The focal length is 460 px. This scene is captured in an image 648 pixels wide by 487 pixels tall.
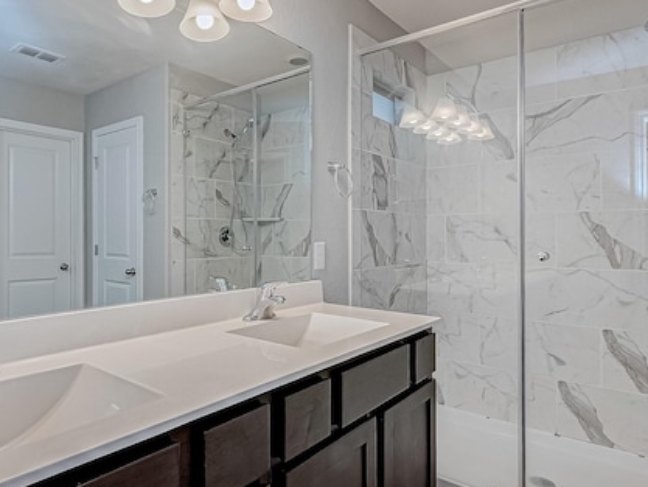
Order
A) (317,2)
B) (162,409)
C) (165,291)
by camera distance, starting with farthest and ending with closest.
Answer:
(317,2), (165,291), (162,409)

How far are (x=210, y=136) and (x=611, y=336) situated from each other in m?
2.40

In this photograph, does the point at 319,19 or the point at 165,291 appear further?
the point at 319,19

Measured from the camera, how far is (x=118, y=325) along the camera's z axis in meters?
1.25

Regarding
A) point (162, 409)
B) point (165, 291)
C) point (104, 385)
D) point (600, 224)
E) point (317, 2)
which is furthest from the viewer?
point (600, 224)

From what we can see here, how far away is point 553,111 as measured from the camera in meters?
2.79

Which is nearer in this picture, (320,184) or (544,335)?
(320,184)

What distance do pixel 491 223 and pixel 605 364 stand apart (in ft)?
3.14

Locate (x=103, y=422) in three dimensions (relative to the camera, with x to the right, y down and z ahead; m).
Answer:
(-0.35, 0.28, 0.70)

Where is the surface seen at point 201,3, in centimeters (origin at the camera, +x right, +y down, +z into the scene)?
(-42, -82, 151)

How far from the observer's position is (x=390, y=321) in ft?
5.36

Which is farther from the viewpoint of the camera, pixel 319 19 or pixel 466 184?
pixel 466 184

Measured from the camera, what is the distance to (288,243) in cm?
191

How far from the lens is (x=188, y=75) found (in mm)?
1497

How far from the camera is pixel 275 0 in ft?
5.94

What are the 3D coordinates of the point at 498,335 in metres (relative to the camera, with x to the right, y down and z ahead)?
(1.02, 0.54, 2.89)

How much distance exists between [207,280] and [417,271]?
1675 mm

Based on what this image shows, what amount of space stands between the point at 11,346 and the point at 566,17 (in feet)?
9.00

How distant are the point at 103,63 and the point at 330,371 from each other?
3.46ft

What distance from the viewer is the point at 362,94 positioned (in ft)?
7.67

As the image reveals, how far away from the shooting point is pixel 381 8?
2489 millimetres

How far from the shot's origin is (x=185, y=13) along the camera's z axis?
146cm

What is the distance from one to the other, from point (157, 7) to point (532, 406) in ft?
9.29
